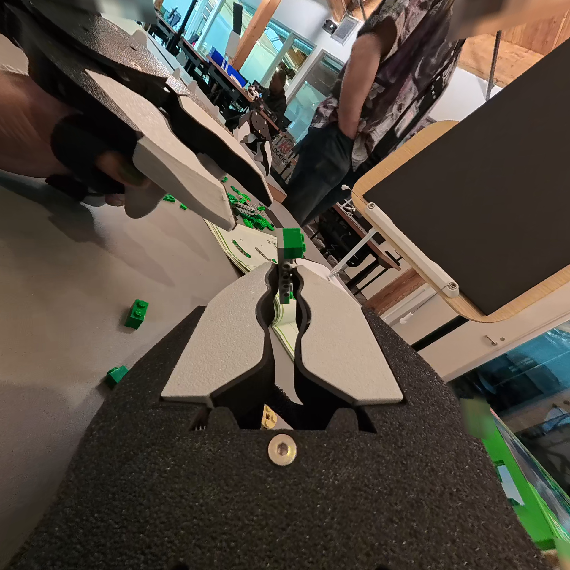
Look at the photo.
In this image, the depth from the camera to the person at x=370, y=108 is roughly 1013 millimetres.
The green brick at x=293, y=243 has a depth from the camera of 121 millimetres.
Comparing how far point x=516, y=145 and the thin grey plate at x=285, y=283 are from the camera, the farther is point x=516, y=145.
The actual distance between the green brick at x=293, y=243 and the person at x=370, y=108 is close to 1206 millimetres.
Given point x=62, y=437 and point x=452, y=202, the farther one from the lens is point x=452, y=202.
